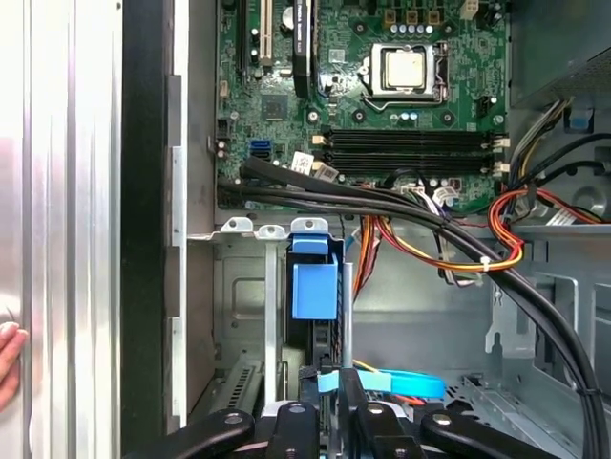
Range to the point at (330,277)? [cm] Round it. 18 centimeters.
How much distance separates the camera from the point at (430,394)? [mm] 175 millimeters.
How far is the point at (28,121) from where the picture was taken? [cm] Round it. 33 centimeters.
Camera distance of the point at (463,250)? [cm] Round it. 25 centimeters.
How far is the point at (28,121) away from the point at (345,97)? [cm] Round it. 28 centimeters.
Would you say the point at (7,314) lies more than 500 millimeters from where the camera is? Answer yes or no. No.
